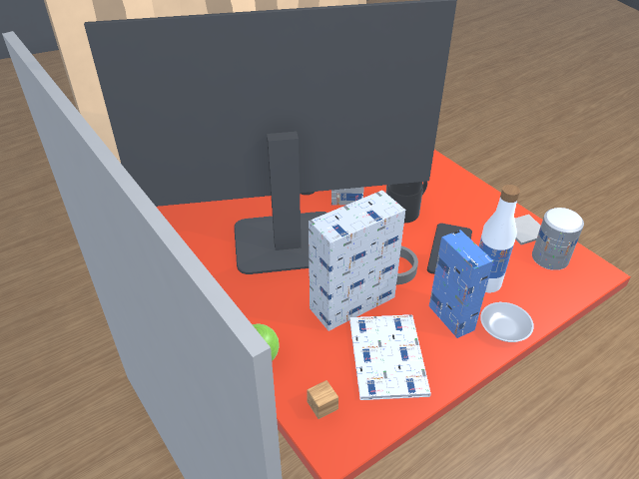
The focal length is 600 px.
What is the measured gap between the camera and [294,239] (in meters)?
1.248

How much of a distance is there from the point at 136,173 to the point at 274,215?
0.274 m

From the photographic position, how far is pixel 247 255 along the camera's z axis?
4.102ft

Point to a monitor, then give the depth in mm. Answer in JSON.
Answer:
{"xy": [275, 108], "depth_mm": 1068}

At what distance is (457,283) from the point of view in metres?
1.042

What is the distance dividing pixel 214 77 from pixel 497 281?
2.135 ft

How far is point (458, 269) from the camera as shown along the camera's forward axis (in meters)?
1.025

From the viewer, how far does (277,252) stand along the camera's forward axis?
1257mm

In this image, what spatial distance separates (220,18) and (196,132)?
213 mm

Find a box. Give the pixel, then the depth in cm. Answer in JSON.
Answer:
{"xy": [459, 282], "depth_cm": 103.5}

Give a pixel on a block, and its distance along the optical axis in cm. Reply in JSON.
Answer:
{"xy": [322, 399], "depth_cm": 96.5}

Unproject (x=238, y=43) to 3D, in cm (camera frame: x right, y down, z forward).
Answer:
(-13.3, -31.9, 97.9)

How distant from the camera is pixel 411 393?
3.299 feet

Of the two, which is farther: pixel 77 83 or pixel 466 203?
pixel 466 203

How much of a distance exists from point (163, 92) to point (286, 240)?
1.296ft

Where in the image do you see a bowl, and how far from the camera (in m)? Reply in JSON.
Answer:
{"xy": [506, 321], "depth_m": 1.129}

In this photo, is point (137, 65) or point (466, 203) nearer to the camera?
point (137, 65)

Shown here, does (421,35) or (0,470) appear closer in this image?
(421,35)

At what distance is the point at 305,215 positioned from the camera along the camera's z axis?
134.8 cm

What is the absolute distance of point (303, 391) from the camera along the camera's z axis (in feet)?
3.345

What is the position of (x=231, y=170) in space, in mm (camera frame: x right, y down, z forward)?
(-168, -132, 1142)
